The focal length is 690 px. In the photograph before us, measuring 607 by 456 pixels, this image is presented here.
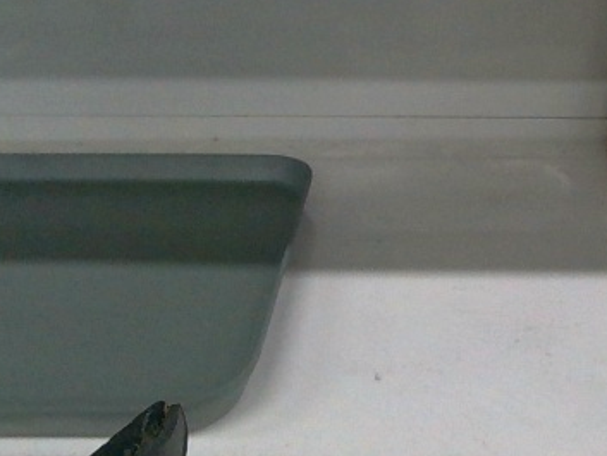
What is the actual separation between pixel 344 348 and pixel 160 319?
0.088m

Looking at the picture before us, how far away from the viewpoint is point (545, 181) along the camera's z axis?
46.3 cm

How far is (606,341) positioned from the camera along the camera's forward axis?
295 mm

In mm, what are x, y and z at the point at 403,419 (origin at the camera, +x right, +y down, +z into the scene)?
(39, 74, 260)

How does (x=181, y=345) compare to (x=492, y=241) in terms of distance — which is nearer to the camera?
(x=181, y=345)

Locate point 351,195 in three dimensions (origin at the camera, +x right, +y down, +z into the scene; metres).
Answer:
(0.033, -0.022, 0.461)

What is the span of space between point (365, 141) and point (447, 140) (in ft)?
0.215

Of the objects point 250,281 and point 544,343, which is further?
point 250,281

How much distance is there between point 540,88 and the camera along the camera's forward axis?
0.516 meters

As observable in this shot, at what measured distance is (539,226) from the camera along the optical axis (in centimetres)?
40.6

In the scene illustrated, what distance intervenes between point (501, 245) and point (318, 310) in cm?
12.4

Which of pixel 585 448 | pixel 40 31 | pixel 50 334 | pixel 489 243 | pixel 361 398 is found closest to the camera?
pixel 585 448

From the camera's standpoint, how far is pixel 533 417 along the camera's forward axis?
0.254 meters

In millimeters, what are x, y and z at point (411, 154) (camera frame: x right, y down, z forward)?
(83, -56, 519)

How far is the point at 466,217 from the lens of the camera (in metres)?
0.422

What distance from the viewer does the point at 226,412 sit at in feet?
0.880

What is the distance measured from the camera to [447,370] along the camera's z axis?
0.284 m

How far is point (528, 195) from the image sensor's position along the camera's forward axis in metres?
0.448

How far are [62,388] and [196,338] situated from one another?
0.187ft

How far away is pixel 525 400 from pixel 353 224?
183 mm

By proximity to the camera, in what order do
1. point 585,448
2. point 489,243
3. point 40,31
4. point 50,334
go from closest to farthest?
point 585,448 < point 50,334 < point 489,243 < point 40,31

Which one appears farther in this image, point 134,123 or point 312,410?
point 134,123

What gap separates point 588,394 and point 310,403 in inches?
4.42
